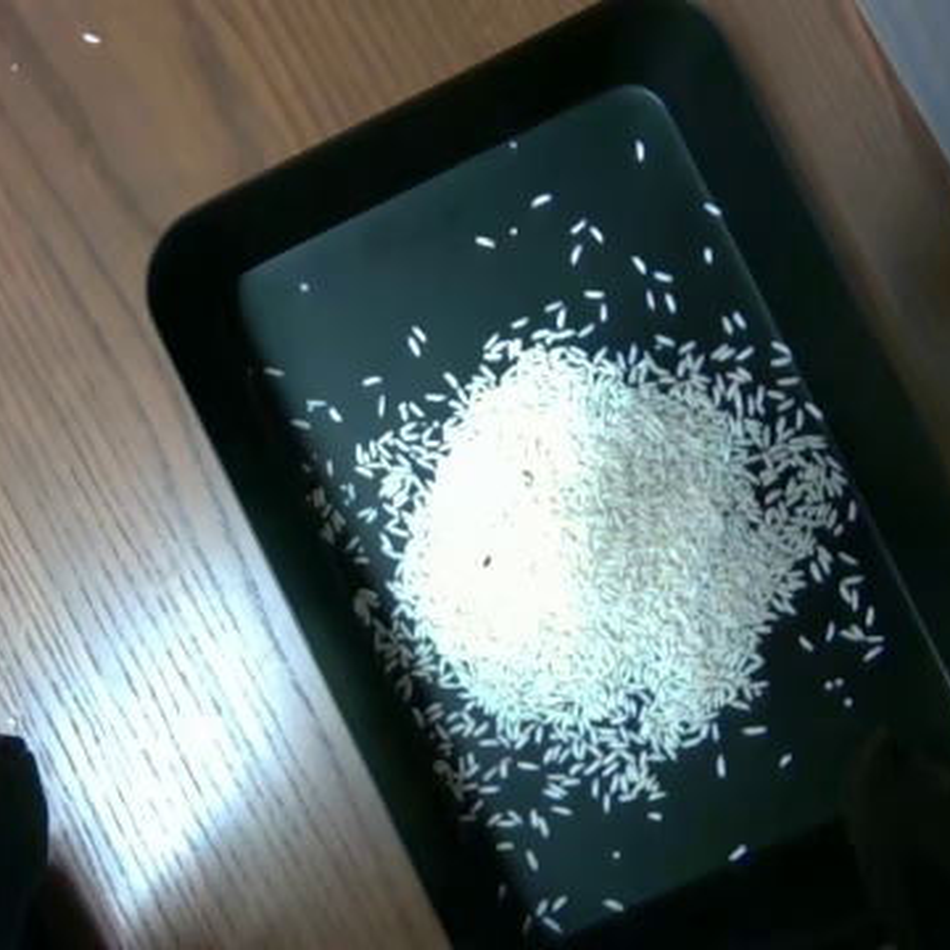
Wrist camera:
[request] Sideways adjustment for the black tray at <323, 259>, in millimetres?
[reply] Maybe 39 mm left.
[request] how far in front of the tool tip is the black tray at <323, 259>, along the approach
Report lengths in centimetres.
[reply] 21.9 cm.
